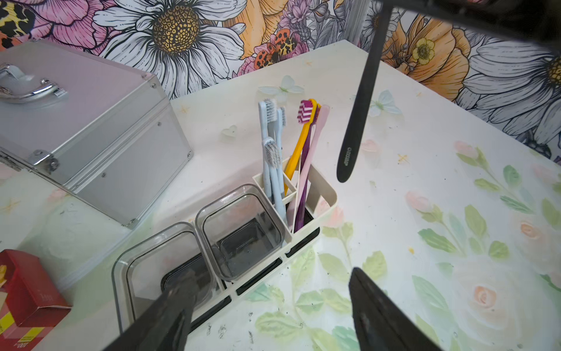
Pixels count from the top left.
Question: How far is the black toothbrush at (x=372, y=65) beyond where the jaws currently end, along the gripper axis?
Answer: 8.4 cm

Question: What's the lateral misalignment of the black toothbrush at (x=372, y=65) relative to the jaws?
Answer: right by 6.5 cm

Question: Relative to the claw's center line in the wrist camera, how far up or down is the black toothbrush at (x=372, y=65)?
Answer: up by 8.7 cm

